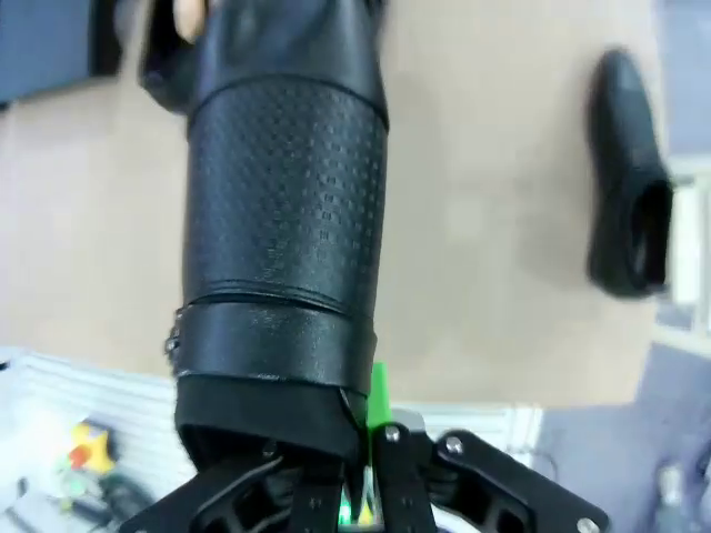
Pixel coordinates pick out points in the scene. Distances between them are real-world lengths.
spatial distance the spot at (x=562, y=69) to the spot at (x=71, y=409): 98.5 cm
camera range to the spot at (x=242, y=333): 10.2 cm
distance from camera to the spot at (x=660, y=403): 126.1 cm
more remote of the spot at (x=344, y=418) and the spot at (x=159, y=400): The spot at (x=159, y=400)
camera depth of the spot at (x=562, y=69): 35.8 cm
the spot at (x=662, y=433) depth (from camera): 127.7 cm
